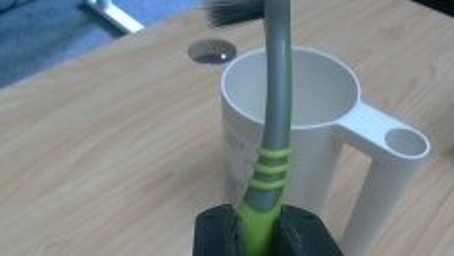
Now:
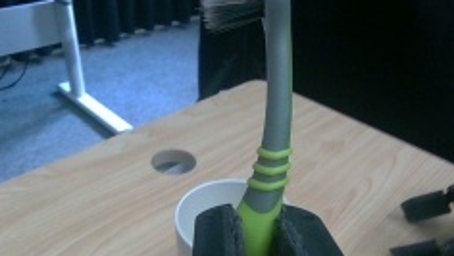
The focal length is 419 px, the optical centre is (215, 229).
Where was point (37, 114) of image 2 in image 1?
[64, 29]
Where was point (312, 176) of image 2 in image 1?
[367, 64]
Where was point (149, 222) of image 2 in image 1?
[187, 113]
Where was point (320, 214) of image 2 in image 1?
[376, 104]
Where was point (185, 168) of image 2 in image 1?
[225, 58]
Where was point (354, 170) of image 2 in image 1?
[416, 57]
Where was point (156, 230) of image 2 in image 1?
[196, 121]
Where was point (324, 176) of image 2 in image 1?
[380, 64]
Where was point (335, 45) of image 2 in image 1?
out of view
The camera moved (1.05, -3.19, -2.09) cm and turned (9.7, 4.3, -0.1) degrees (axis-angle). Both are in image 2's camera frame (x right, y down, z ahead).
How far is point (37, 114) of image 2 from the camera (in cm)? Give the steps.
Match in image 1: (64, 29)
Lens distortion: small
Without the rotation = (64, 29) rotated by (-9.7, -4.3, 0.1) degrees = (39, 106)
Parallax in y = 106 − 114 = -8 px, too small to triangulate
Estimated depth ≈ 171.2 cm
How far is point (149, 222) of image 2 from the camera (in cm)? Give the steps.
Match in image 1: (187, 113)
Lens distortion: small
Without the rotation = (187, 113) rotated by (-9.7, -4.3, 0.1) degrees = (157, 186)
Parallax in y = 186 − 222 = -36 px
Pixels from centre = 186 − 229 = -43 px
Depth = (focal length × move down − pixels from centre × move ahead) ÷ parallax = (419 × (-3.19) − (-43) × (-2.09)) ÷ (-36) = (-1336.61 − 89.87) ÷ (-36) = -1426.48 ÷ (-36) = 39.6 cm
